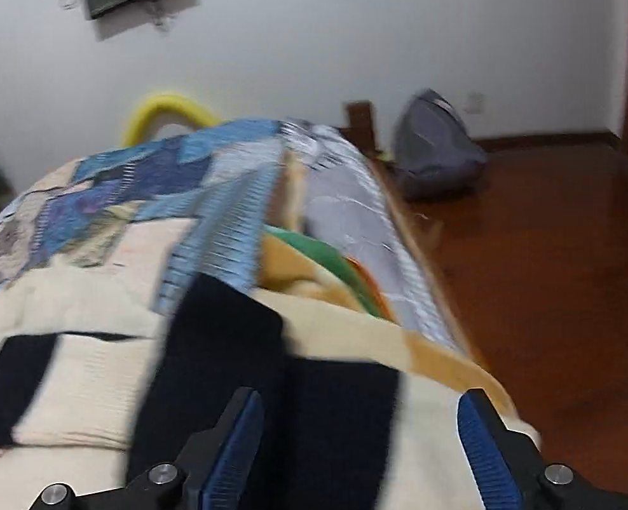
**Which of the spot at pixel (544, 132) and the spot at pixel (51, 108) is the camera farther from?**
the spot at pixel (544, 132)

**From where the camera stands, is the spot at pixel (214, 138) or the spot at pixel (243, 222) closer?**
the spot at pixel (243, 222)

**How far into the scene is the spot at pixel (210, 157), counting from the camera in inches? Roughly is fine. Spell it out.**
twenty-six inches

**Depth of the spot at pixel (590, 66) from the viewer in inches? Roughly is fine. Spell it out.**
fifty-six inches

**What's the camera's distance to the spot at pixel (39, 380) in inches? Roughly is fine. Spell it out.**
ten inches

